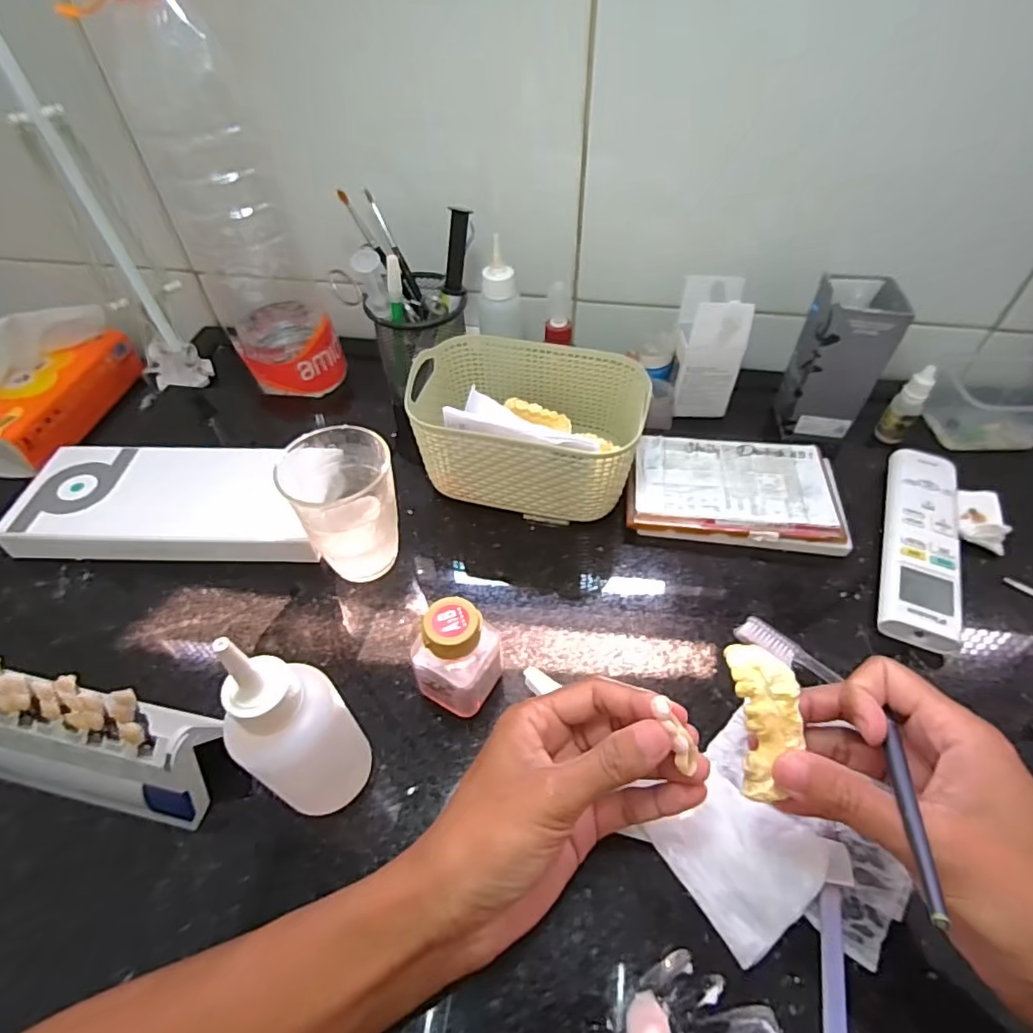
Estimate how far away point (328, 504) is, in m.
0.343
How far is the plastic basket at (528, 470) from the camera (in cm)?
43.8
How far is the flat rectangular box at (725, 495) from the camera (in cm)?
44.0
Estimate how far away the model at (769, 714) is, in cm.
25.3
